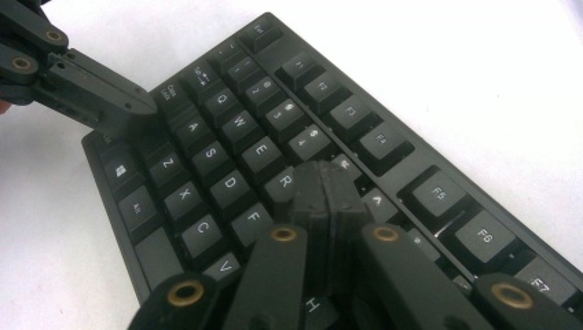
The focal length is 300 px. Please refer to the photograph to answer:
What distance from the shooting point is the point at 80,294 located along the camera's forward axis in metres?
0.137

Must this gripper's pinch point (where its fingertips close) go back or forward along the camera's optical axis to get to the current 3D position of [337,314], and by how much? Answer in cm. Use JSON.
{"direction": "back", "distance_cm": 2.3}

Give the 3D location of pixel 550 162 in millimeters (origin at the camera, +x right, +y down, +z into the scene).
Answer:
(109, -1, 125)

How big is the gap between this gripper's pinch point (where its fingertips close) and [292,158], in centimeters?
1.9

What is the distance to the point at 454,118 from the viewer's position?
14.2 centimetres

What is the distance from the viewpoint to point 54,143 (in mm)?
182

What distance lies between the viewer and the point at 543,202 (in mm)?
119

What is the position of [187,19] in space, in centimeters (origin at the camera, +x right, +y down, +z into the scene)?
(-7.5, -10.5, 21.4)

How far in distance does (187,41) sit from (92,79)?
3.39 inches

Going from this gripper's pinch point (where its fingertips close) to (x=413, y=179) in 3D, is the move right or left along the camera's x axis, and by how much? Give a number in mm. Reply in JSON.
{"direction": "right", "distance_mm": 37}

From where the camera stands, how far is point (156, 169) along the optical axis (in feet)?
0.448

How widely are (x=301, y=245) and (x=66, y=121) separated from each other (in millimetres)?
195

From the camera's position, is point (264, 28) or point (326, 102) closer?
point (326, 102)

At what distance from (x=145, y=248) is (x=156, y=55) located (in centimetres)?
13.9

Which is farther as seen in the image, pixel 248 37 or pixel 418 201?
pixel 248 37

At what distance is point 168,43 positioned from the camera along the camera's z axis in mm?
206

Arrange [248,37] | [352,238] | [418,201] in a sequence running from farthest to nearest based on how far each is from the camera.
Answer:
[248,37] → [418,201] → [352,238]

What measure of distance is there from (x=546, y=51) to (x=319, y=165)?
142 mm

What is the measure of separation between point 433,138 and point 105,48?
8.97 inches

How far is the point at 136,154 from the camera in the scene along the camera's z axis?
0.146 metres

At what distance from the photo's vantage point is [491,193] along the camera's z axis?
0.124 metres

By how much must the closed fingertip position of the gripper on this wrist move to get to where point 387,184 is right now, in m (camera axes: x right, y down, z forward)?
(0.028, 0.001, 0.001)

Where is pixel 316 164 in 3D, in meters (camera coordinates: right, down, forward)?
(0.009, 0.000, 0.103)

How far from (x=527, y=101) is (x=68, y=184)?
241 mm

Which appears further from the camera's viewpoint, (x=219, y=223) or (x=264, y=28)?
(x=264, y=28)

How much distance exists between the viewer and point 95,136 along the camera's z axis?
15.7 centimetres

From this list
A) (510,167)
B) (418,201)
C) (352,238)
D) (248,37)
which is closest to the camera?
(352,238)
